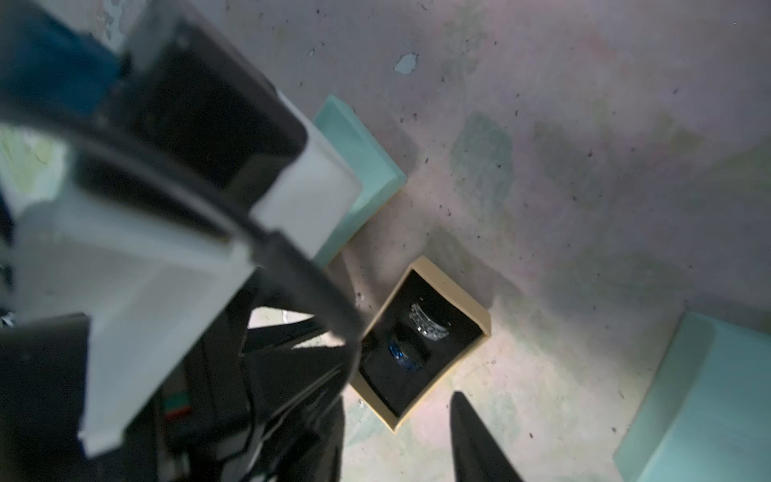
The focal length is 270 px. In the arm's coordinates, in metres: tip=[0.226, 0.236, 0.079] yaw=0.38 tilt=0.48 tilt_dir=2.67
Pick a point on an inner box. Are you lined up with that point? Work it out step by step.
Inner box: at (413, 348)
Where the gripper would land: (426, 333)
Error right in the image: about -0.007 m
Error up in the image: about -0.010 m
Image right, in the arm's axes = (cos(yaw), sin(yaw)) = (cos(0.38), sin(0.38)) = (0.929, 0.371)
Image up, in the arm's axes = (-sin(yaw), cos(yaw)) = (-0.371, 0.929)
Move = error right * image right + error up * image up = -0.007 * (0.929, 0.371) + (-0.010) * (-0.371, 0.929) = (-0.003, -0.012) m
New position = tip + move = (0.226, 0.236) + (-0.003, -0.012) = (0.223, 0.224) m
Distance to move = sqrt((-0.003)^2 + (-0.012)^2) = 0.012 m
Lined up (within 0.02 m)? 0.012 < 0.02, so yes
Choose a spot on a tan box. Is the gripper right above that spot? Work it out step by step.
Tan box: at (451, 292)
Where the gripper would land: (426, 333)
Error right in the image: about 0.014 m
Error up in the image: about 0.026 m
Image right, in the arm's axes = (cos(yaw), sin(yaw)) = (cos(0.38), sin(0.38)) = (0.929, 0.371)
Image up, in the arm's axes = (-sin(yaw), cos(yaw)) = (-0.371, 0.929)
Move = error right * image right + error up * image up = 0.014 * (0.929, 0.371) + 0.026 * (-0.371, 0.929) = (0.003, 0.029) m
New position = tip + move = (0.226, 0.236) + (0.003, 0.029) = (0.229, 0.265) m
Distance to move = sqrt(0.003^2 + 0.029^2) = 0.029 m
Lined up (within 0.02 m)? 0.029 >= 0.02, so no
